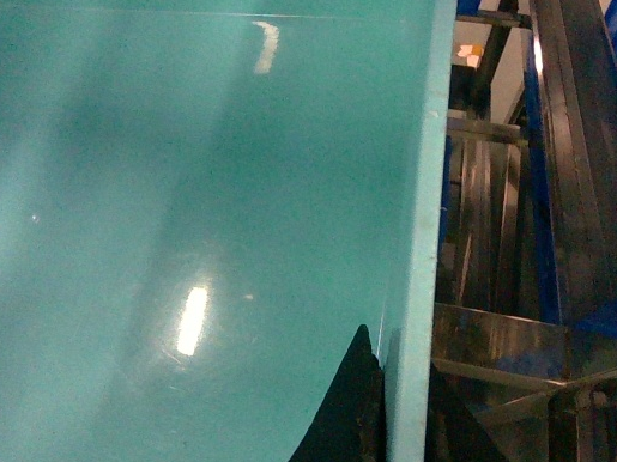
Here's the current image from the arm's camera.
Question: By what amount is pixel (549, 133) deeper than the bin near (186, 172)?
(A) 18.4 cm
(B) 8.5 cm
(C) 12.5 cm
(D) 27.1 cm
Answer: (D) 27.1 cm

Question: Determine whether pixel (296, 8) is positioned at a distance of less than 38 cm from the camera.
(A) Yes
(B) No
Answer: (A) Yes

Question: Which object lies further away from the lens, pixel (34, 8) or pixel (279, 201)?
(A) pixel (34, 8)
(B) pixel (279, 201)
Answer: (A) pixel (34, 8)

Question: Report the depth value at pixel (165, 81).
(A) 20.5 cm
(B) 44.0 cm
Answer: (A) 20.5 cm

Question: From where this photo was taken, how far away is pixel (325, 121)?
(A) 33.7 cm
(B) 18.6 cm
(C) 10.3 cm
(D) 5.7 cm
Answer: (B) 18.6 cm

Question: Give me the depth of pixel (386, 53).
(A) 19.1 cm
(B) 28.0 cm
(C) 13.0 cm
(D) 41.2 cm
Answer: (A) 19.1 cm

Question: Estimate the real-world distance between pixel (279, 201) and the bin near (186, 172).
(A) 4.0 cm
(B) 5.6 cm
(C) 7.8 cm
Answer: (A) 4.0 cm

